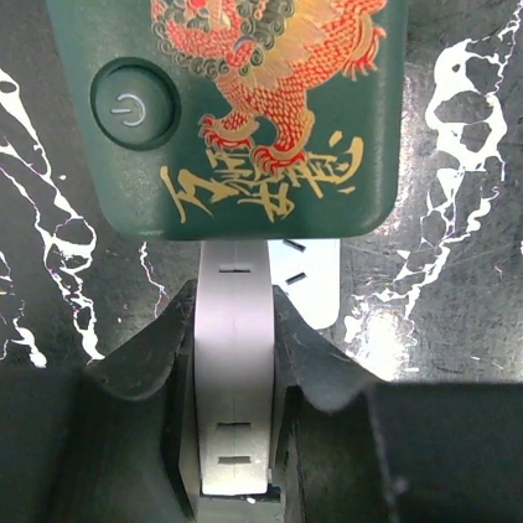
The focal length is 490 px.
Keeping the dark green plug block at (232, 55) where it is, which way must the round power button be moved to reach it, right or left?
Right
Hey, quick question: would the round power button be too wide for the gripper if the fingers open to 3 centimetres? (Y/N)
N
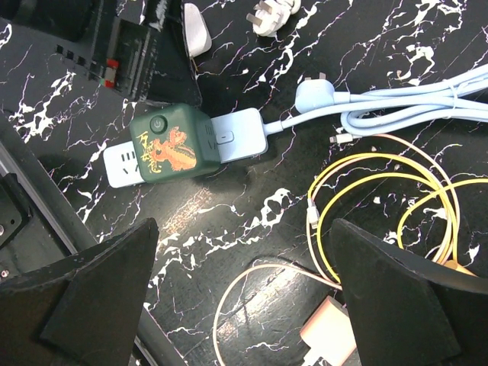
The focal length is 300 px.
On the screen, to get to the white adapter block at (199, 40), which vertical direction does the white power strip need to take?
Up
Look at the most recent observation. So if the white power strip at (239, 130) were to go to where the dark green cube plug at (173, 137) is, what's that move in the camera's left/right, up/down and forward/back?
Left 5.2 centimetres, then down 1.5 centimetres, then back 4.9 centimetres
